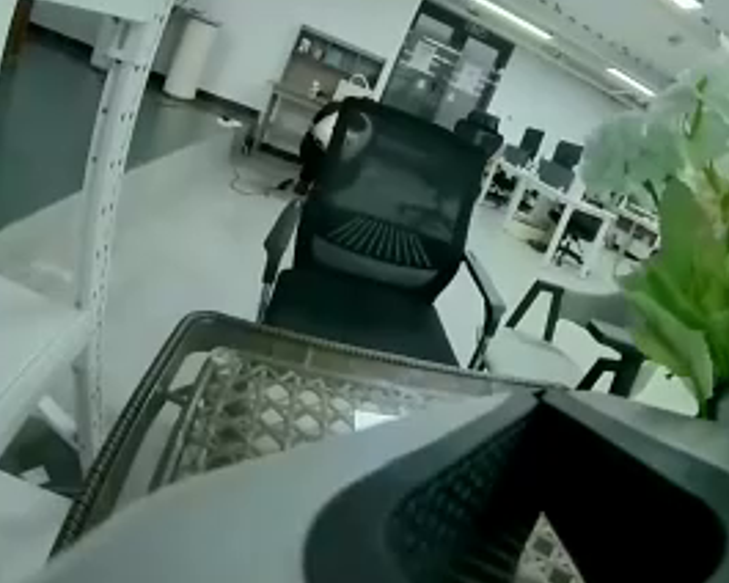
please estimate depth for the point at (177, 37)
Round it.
The camera is 333 centimeters from the point at (177, 37).
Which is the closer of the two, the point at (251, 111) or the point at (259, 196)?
The point at (259, 196) is the nearer one.
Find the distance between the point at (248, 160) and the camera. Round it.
Looks like 368 centimeters.
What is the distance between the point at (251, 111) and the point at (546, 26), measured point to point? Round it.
314 centimeters or so.
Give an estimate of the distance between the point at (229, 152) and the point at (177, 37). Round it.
Around 116 centimeters, point to point.
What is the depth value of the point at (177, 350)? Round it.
It's about 53 centimeters away.
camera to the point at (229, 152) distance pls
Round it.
It's roughly 349 centimeters from the lens.
